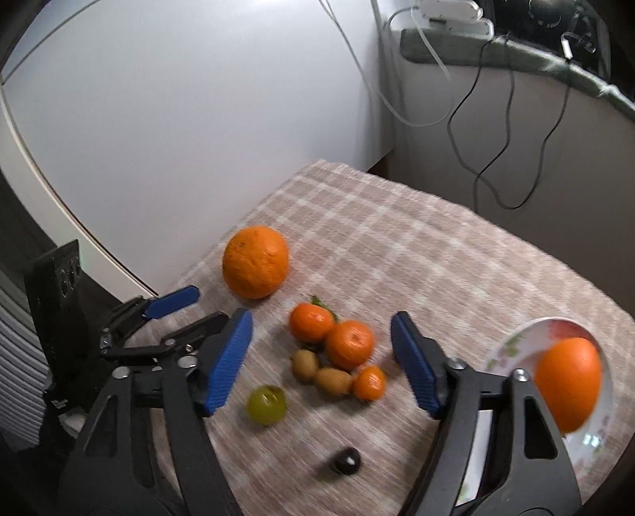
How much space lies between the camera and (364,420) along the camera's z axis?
0.507 ft

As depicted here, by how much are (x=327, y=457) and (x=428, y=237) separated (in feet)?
0.761

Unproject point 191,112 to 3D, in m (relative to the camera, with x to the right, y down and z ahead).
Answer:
(-0.157, -0.170, 0.235)

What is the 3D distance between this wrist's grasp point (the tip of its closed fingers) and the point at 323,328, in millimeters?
63

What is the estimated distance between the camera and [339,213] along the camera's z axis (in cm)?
29.8

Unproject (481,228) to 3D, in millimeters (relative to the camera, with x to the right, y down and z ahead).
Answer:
(185, -25, 234)

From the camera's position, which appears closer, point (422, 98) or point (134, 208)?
point (134, 208)

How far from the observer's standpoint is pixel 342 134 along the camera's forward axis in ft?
1.453

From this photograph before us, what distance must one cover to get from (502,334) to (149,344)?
15.26 inches

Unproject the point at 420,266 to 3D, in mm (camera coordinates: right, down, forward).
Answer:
(100, 16, 227)

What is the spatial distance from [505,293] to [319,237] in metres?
0.213

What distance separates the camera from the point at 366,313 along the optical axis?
0.214 m

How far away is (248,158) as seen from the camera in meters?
0.329

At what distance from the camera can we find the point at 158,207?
0.854ft

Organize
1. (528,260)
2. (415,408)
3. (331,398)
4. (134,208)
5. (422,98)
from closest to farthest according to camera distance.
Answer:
(415,408) < (331,398) < (528,260) < (134,208) < (422,98)

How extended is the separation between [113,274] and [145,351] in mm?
202

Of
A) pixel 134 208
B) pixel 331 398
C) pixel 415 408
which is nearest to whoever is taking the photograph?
pixel 415 408

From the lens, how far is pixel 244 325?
0.104 metres

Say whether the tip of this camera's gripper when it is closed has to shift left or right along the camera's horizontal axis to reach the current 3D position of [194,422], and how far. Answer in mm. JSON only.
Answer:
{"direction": "left", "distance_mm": 34}

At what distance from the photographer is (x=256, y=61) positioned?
0.253 m

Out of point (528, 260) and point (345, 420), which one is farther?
point (528, 260)

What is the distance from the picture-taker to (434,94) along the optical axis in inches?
15.47

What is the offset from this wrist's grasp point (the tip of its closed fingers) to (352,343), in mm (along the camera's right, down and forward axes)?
(24, 33, 42)

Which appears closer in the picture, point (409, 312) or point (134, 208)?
point (409, 312)

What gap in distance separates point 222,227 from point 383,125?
43.7cm

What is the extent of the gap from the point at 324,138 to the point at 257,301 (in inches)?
12.42

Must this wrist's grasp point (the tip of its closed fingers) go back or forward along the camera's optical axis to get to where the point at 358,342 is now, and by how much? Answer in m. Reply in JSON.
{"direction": "forward", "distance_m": 0.043}
